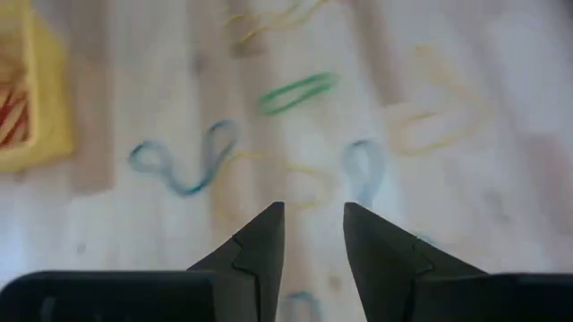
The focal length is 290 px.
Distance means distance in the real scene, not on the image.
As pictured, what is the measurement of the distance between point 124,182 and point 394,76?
284 millimetres

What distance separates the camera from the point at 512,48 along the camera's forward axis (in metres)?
0.290

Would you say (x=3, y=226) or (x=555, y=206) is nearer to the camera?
(x=555, y=206)

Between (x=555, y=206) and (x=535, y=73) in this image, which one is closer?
(x=555, y=206)

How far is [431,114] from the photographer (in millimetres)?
278

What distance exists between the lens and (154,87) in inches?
11.85

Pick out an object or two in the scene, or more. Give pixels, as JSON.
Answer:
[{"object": "blue band", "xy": [185, 190]}, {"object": "green band", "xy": [298, 92]}]

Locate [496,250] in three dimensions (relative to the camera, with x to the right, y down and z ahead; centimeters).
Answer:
(17.8, 7.5, 24.6)

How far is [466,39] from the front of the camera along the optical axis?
0.969 ft

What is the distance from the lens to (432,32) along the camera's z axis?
0.983ft

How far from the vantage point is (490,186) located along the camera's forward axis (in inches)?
10.21

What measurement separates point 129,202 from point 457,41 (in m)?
0.363

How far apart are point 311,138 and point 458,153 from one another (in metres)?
0.137

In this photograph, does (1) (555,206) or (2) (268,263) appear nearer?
(2) (268,263)

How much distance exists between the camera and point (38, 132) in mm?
232

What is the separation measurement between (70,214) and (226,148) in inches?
6.30

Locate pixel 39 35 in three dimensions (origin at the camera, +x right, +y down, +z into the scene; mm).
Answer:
(-234, -121, 271)

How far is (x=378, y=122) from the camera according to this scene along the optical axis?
0.917 ft
